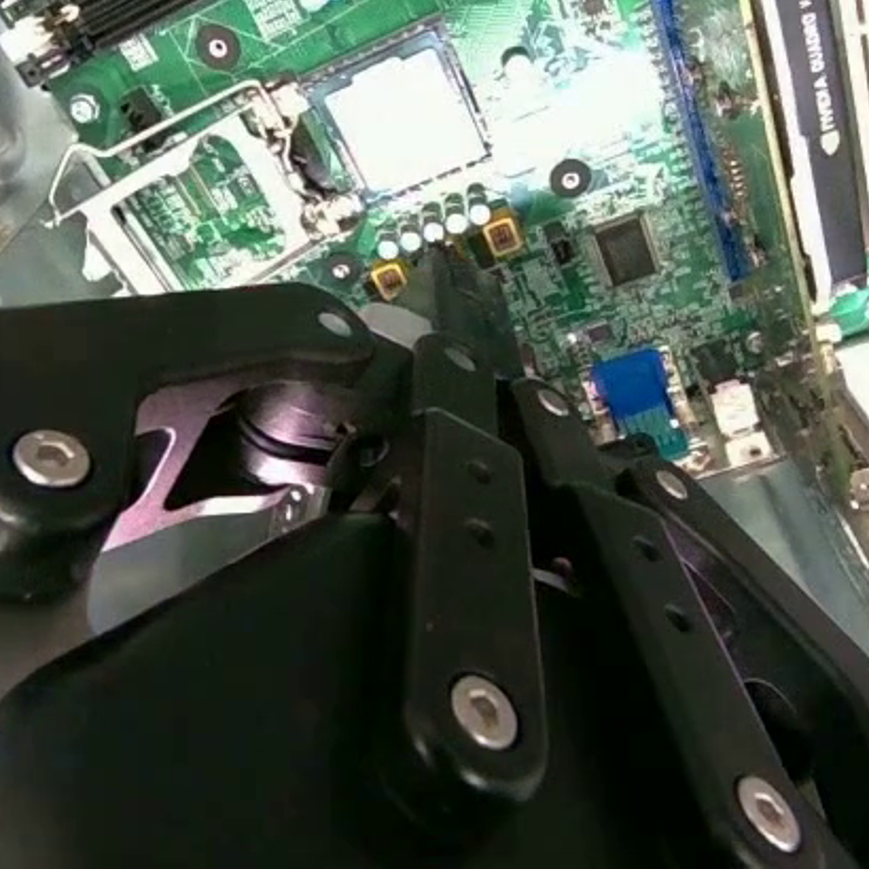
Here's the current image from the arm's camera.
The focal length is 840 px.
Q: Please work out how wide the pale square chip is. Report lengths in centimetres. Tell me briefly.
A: 3.4 centimeters
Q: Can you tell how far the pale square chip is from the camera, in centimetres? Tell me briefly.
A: Close to 23.2 centimeters.
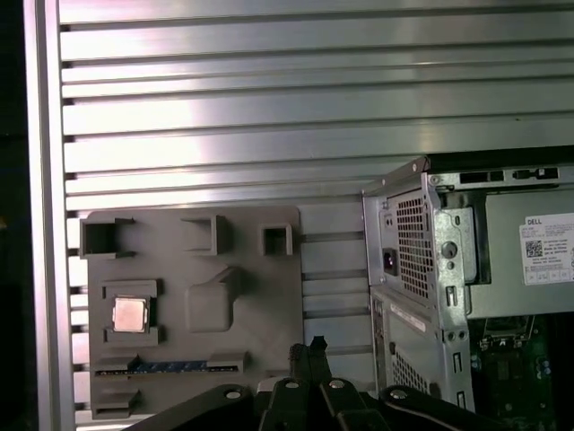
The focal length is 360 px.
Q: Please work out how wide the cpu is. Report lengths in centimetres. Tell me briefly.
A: 3.5 centimeters
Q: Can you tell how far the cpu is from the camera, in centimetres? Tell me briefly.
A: Close to 34.9 centimeters.
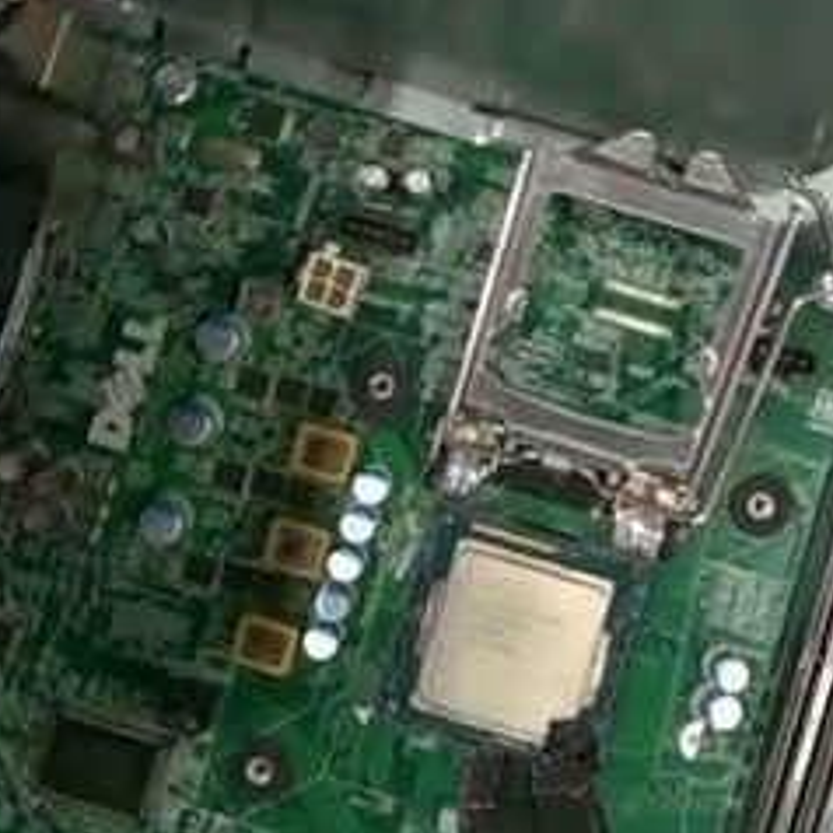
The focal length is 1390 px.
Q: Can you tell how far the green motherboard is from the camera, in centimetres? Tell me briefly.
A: Close to 26.3 centimeters.
